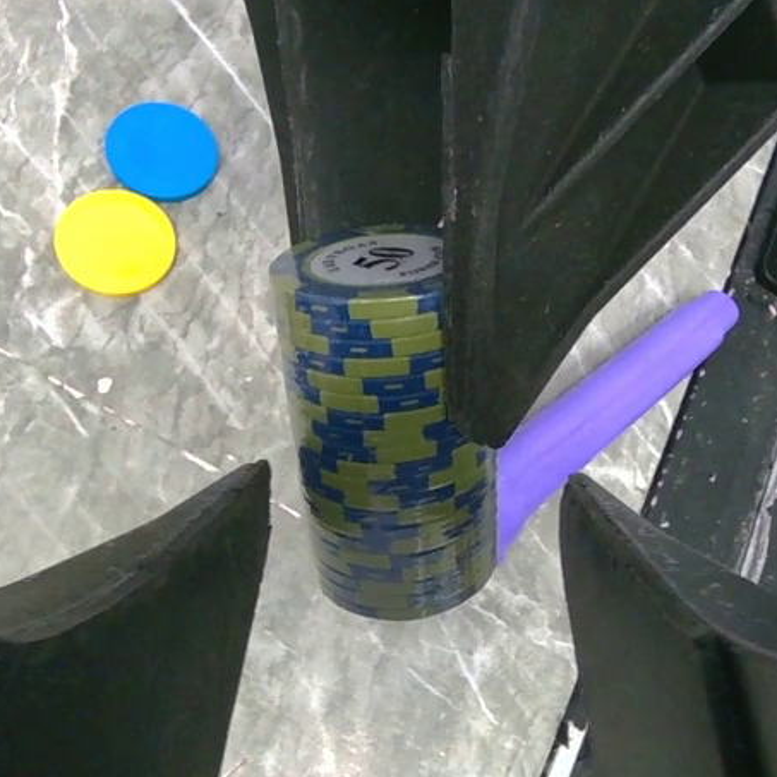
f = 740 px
the purple cylinder forward offset from the gripper tips along the gripper's pointing direction: 5.0in
distance, fingertips to the poker chip at pixel (398, 479): 0.9in
gripper advance to level with the yellow disc at pixel (115, 239): 7.1in
